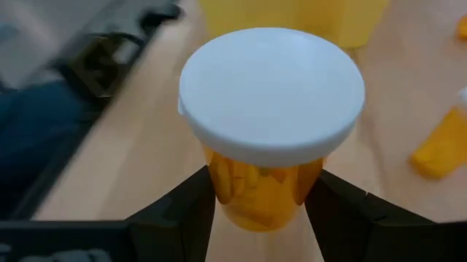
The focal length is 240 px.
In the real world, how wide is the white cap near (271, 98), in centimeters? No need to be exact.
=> 4 cm
